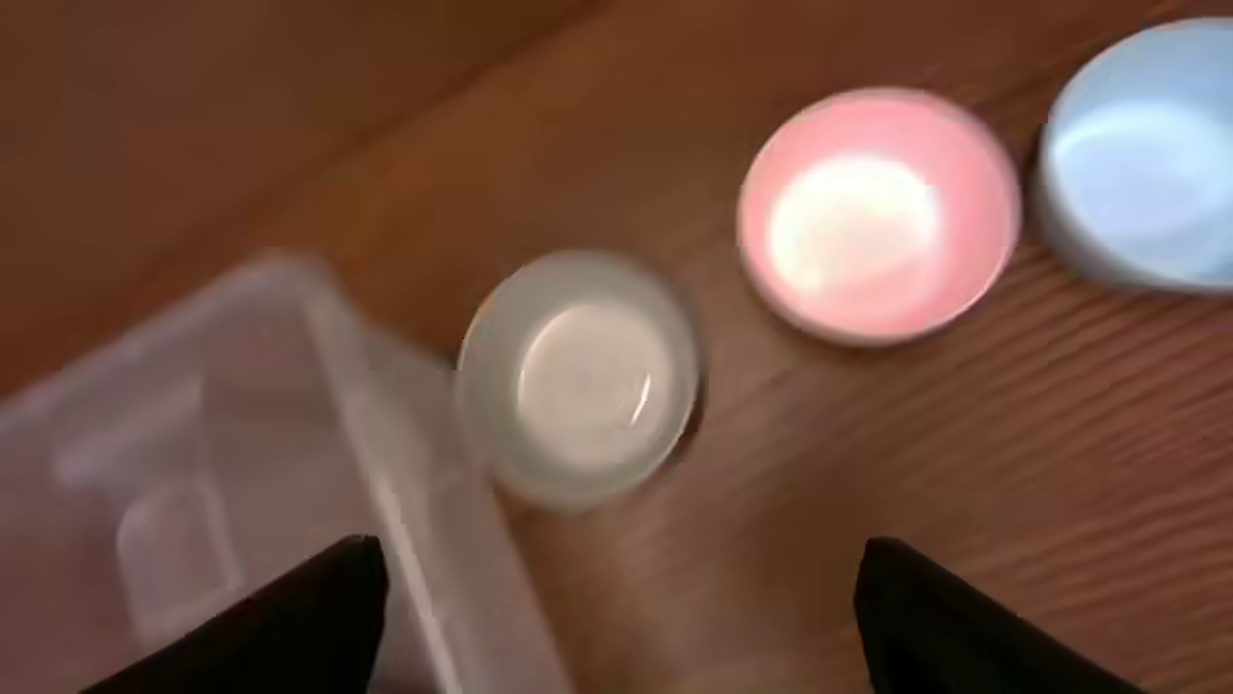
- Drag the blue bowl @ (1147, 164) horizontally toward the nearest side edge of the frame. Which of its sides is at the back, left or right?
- left
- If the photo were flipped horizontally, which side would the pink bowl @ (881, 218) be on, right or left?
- left
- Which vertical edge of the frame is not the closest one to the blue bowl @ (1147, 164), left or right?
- left
